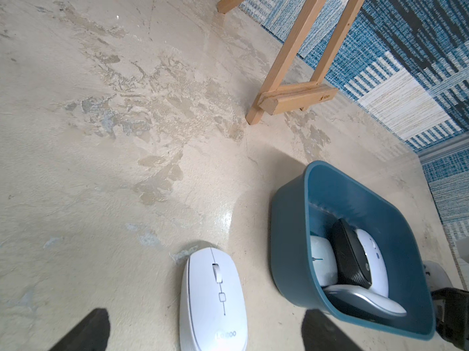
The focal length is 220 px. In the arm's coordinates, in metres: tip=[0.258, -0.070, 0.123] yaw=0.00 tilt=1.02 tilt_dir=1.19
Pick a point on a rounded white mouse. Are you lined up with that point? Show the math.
Rounded white mouse: at (324, 260)
Spot straight below the gripper: (140, 313)
Error right in the picture ≈ 0.214 m
Error up in the picture ≈ 0.052 m
Picture right, in the arm's axes = (cos(yaw), sin(yaw)) = (cos(0.00), sin(0.00)) = (1.000, 0.000)
Picture up, in the arm's axes = (-sin(yaw), cos(yaw)) = (0.000, 1.000)
Move = error right × picture right + error up × picture up = 0.214 × (1.000, 0.000) + 0.052 × (0.000, 1.000) = (0.214, 0.052) m
Goal = tip + move = (0.258, -0.070) + (0.214, 0.052) = (0.472, -0.018) m
Distance to move = √(0.214² + 0.052²) = 0.220 m
Lined up (within 0.02 m)? 0.220 ≥ 0.02, so no
